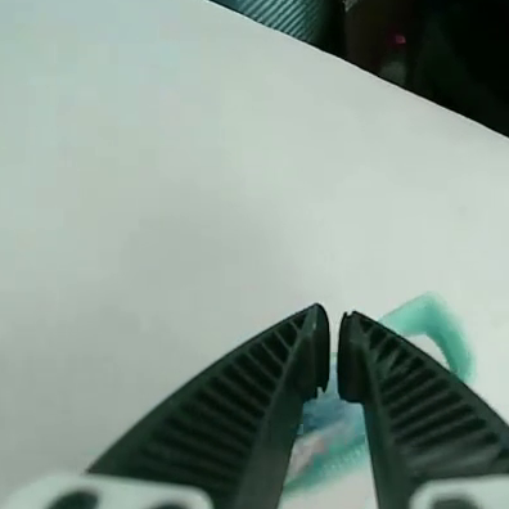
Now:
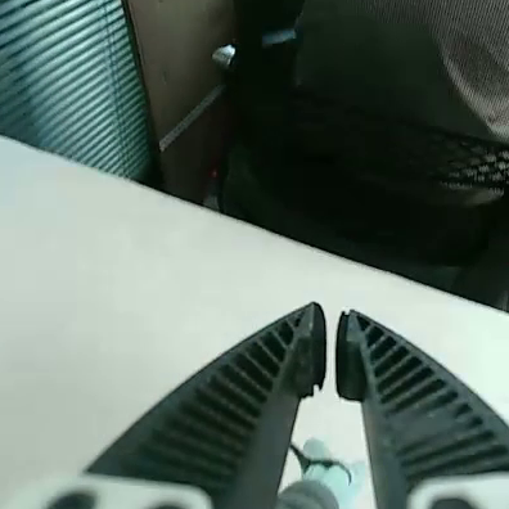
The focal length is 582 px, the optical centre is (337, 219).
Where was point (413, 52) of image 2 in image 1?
out of view
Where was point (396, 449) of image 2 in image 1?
on the gripper
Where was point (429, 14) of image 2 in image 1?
out of view
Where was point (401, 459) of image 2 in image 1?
on the gripper
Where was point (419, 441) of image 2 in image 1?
on the gripper
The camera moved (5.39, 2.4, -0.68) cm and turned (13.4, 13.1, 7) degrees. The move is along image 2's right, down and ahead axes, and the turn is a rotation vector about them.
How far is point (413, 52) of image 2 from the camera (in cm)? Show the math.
Match in image 1: out of view, so can't triangulate
Depth by eye ≈ 63.3 cm
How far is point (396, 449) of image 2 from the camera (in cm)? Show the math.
Match in image 1: it moves with the camera, so can't triangulate
Depth by eye ≈ 9.1 cm
